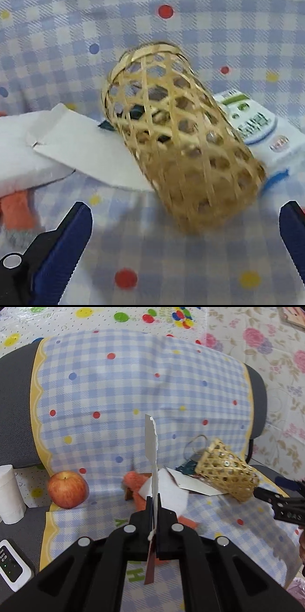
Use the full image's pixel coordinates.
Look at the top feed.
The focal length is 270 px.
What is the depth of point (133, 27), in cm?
26.0
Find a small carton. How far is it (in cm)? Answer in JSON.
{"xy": [259, 129], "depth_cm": 24.7}
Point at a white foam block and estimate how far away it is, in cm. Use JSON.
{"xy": [7, 155], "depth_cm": 19.5}
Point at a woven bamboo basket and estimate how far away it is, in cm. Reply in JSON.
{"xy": [182, 142], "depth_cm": 16.8}
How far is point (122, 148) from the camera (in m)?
0.27
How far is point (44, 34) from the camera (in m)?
0.25
